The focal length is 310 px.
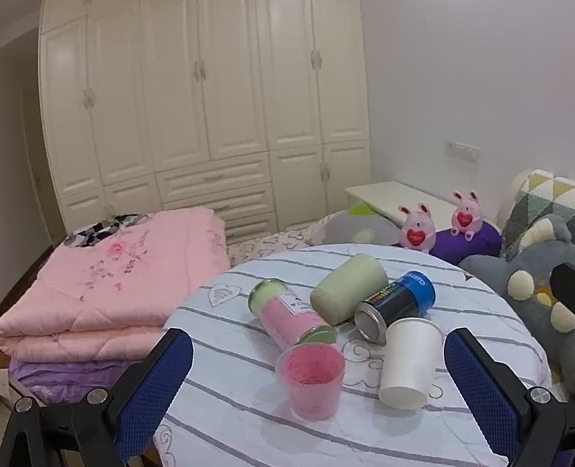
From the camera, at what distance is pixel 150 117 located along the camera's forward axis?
5.831 ft

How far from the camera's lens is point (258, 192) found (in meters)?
2.16

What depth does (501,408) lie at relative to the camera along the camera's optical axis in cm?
5.9

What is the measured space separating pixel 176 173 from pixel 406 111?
155.6 centimetres

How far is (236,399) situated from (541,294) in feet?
2.67

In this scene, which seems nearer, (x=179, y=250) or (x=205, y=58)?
(x=179, y=250)

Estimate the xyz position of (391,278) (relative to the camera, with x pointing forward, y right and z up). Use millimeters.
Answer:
(511, 183, -80)

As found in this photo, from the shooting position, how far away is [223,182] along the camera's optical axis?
81.42 inches

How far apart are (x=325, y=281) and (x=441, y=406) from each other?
9.35 inches

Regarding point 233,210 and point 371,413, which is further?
point 233,210

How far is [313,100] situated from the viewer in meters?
2.02

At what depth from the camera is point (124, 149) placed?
70.93 inches

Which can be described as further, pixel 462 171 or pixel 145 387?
pixel 462 171

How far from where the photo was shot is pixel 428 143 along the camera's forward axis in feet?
5.20

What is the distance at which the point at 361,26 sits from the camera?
1.88 metres

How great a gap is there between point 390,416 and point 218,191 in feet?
6.45

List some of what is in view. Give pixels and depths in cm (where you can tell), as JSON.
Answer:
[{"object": "folded pink quilt", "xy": [110, 294], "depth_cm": 86.4}, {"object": "pink-and-green tube", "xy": [290, 313], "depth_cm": 36.7}, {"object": "white paper cup", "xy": [407, 363], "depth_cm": 27.2}, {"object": "pink plastic cup", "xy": [312, 380]}, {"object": "pale green cup", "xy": [351, 289], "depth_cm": 41.7}, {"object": "black-and-blue can", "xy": [395, 306], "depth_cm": 36.7}]

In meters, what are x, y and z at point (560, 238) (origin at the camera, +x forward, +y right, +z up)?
(0.620, 0.785, -0.006)
